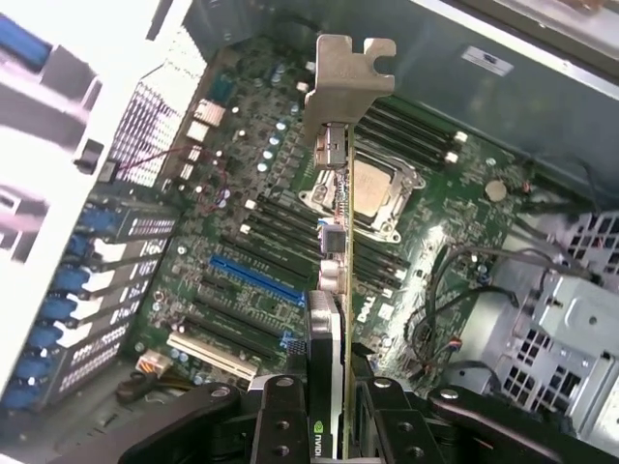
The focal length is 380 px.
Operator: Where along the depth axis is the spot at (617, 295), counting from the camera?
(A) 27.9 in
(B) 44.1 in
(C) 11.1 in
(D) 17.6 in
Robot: (C) 11.1 in
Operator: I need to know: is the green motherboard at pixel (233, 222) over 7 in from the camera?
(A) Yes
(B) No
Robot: (A) Yes
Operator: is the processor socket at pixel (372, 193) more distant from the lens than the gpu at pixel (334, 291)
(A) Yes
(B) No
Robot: (A) Yes
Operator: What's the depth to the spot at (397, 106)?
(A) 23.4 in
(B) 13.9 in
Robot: (B) 13.9 in
